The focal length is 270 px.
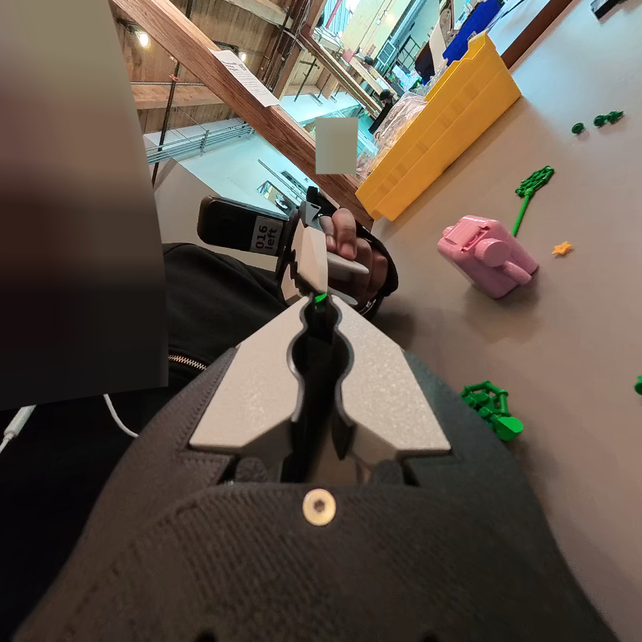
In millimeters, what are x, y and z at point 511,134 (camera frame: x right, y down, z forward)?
(248, -243, 351)

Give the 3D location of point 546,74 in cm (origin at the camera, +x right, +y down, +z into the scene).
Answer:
(31.9, -34.8, 38.0)

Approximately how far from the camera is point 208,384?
0.264 feet

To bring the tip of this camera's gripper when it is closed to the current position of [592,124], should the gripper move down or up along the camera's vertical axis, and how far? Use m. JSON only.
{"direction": "up", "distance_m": 0.152}

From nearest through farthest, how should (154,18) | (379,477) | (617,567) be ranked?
(379,477)
(617,567)
(154,18)

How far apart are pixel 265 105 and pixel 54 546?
6.927ft

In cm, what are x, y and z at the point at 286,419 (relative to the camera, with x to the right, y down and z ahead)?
(-0.9, 2.6, 7.0)

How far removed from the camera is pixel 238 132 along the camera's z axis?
4845 millimetres

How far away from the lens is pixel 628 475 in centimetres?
9.3

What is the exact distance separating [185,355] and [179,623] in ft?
0.859

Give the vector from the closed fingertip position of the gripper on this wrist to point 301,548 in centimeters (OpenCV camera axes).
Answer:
(-0.3, 5.2, -10.8)

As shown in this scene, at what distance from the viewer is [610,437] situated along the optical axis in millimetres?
103

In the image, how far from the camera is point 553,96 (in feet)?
1.050

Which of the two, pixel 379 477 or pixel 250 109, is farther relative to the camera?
pixel 250 109

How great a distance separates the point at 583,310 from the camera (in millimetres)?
140

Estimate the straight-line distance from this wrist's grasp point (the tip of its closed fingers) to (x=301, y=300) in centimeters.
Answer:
3.1

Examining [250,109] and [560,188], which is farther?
[250,109]

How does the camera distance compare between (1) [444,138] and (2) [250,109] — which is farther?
(2) [250,109]

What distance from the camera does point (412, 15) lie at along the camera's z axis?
4.620 metres

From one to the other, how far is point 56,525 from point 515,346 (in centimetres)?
30.5

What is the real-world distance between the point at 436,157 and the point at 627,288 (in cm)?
45.1

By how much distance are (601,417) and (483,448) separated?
0.088 meters

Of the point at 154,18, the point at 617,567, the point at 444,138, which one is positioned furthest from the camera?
the point at 154,18

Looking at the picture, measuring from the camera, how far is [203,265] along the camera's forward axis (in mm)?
370

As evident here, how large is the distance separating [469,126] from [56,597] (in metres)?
0.611

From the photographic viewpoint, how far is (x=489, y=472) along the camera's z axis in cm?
5.9

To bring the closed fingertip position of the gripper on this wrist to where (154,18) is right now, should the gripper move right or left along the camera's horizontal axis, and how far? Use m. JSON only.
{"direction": "left", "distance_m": 0.961}
